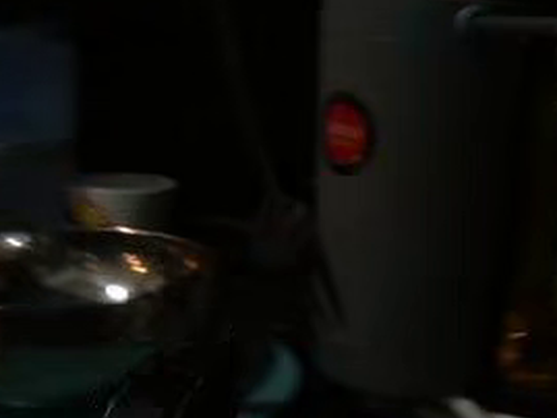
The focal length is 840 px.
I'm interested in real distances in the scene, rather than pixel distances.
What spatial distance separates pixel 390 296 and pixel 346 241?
0.041 metres

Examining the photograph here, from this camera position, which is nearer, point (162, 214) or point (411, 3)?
point (411, 3)

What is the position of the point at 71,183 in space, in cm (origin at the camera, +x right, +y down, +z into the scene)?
(-15.3, -1.9, 67.3)

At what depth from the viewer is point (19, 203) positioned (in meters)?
0.647

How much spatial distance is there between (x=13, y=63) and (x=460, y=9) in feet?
1.128

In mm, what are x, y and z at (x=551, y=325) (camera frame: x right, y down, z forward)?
(169, 72, 498)

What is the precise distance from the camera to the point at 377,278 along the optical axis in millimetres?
475

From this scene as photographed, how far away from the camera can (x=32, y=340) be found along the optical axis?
1.354ft

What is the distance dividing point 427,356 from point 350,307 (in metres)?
0.054

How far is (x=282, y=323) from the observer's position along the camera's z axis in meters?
0.584

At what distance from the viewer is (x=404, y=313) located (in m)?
0.477

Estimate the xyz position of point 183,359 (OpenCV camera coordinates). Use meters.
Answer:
(-0.010, 0.016, 0.091)

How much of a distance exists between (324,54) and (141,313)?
6.94 inches

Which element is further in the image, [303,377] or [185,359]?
[303,377]

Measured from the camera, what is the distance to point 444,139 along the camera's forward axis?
451 mm

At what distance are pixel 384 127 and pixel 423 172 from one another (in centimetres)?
3.3

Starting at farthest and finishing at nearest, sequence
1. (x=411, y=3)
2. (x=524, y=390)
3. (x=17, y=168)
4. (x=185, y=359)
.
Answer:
(x=17, y=168) → (x=524, y=390) → (x=411, y=3) → (x=185, y=359)

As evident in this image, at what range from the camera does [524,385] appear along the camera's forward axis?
50.8cm

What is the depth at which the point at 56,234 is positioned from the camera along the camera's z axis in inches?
20.88

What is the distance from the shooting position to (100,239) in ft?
1.739

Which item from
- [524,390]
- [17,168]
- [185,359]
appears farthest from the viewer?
[17,168]

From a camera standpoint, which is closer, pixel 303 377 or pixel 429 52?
pixel 429 52
